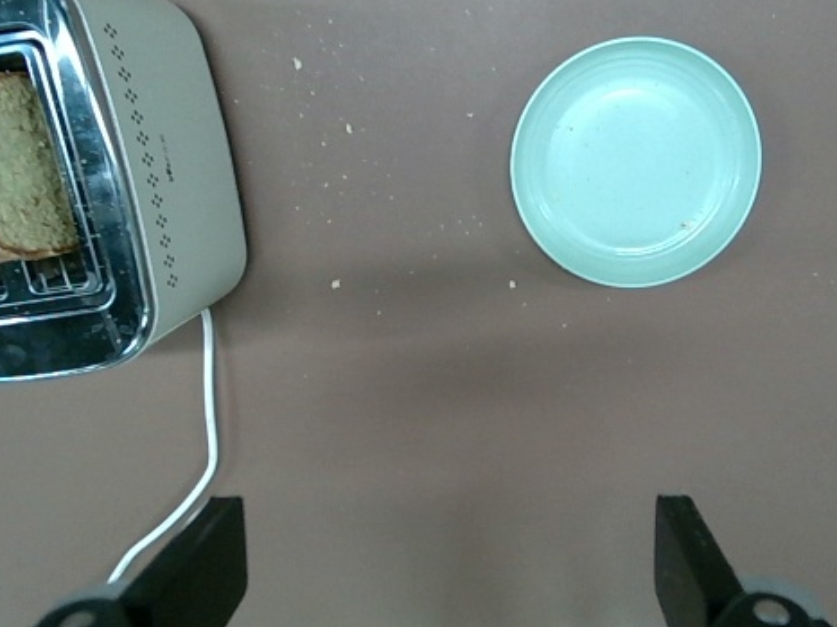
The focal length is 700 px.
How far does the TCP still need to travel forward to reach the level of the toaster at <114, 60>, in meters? ~0.265 meters
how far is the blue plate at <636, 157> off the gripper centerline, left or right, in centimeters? 12.4 centimeters to the right
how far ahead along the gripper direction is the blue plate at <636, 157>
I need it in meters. ~0.413 meters
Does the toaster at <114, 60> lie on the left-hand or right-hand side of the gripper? left
